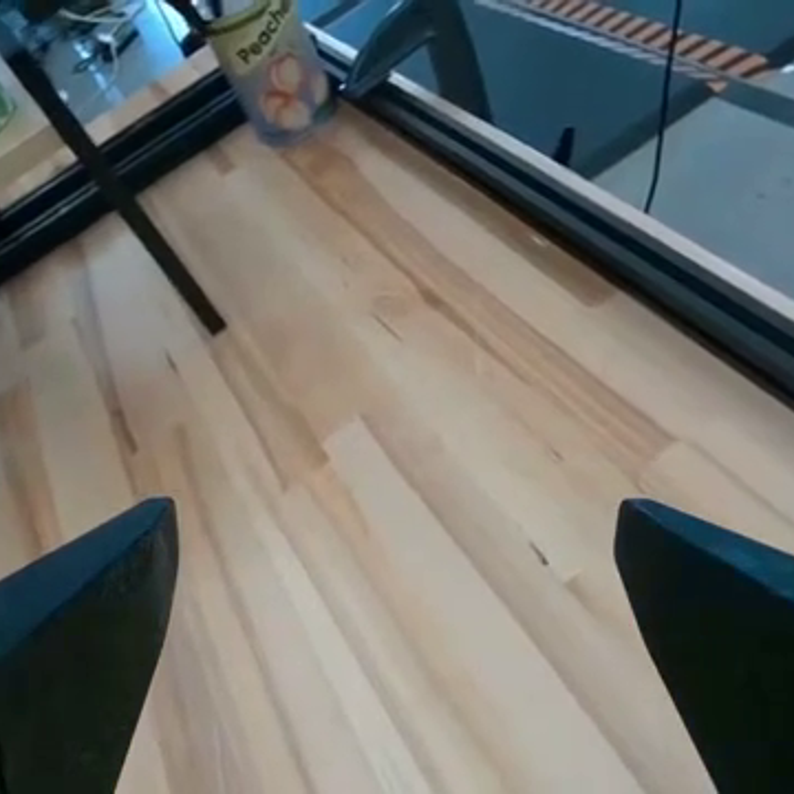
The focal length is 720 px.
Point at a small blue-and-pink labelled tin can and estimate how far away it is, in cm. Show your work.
Location: (261, 40)
Endpoints: (235, 89), (315, 53)
Size in the image = sqrt((315 - 235)^2 + (89 - 53)^2) = 88 px
Actual size ≈ 6.2 cm
Distance = focal length * actual size / size in the image = 720 * 6.2 / 88 = 50.7 cm
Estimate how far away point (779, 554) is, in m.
0.09
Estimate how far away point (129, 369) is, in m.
0.44
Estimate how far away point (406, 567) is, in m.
0.29
